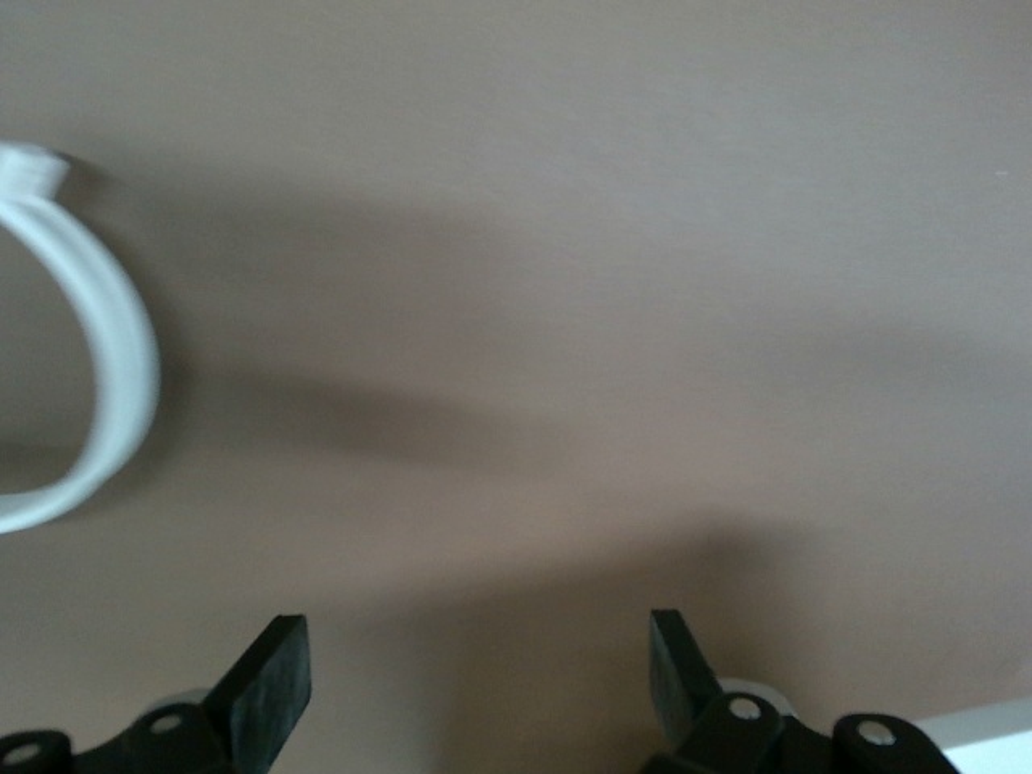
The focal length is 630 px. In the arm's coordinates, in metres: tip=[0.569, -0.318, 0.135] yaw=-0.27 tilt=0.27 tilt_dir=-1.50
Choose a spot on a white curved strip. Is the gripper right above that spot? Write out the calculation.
White curved strip: at (105, 302)
Spot straight below the gripper: (471, 423)
Offset right in the image ≈ -0.148 m
Offset up in the image ≈ 0.067 m
Image right, in the arm's axes = (cos(yaw), sin(yaw)) = (cos(-0.27), sin(-0.27)) = (0.964, -0.267)
Image up, in the arm's axes = (-sin(yaw), cos(yaw)) = (0.267, 0.964)
Move = offset right * image right + offset up * image up = -0.148 * (0.964, -0.267) + 0.067 * (0.267, 0.964) = (-0.125, 0.104) m
New position = tip + move = (0.569, -0.318) + (-0.125, 0.104) = (0.444, -0.214) m
Length of the move = sqrt((-0.125)^2 + 0.104^2) = 0.163 m
Lined up (within 0.02 m)? 0.163 >= 0.02, so no
